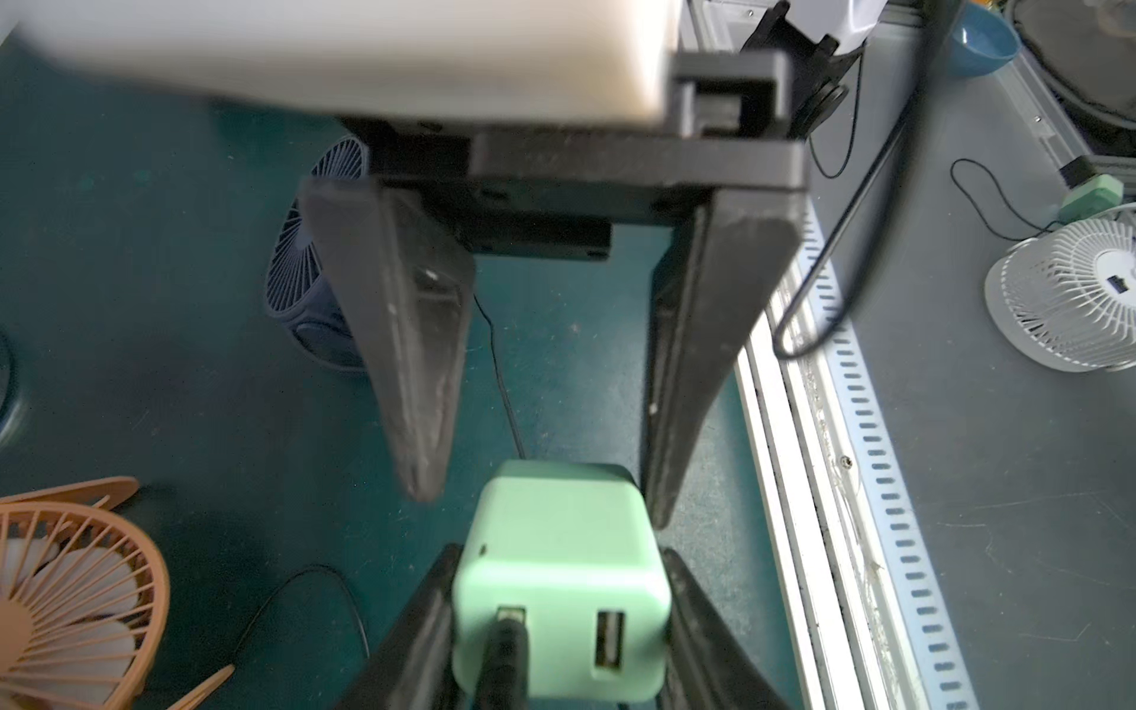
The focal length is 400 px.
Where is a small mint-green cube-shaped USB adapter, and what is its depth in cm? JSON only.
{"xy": [562, 563], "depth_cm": 7.4}
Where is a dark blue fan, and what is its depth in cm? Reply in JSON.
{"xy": [302, 304], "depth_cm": 23.9}
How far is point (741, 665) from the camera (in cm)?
6.0
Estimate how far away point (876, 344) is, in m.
0.38
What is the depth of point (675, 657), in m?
0.07
